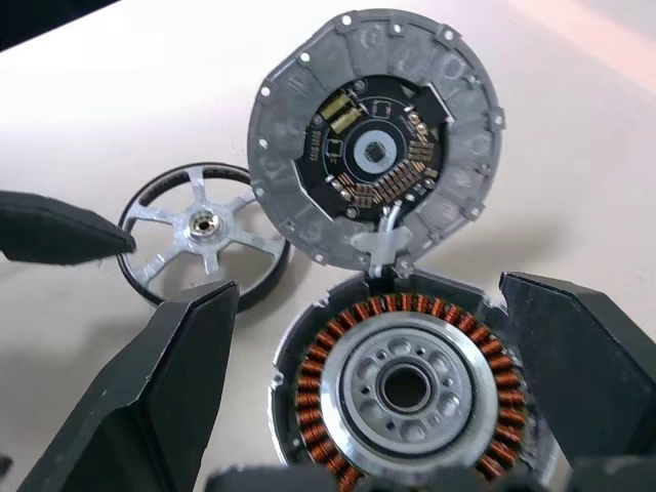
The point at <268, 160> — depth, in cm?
14.4
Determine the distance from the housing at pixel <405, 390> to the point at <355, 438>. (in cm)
2.4
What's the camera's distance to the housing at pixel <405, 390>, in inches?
5.6
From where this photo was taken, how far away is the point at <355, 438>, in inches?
5.2
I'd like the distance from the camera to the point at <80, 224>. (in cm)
15.0
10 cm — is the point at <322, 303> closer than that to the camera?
No.
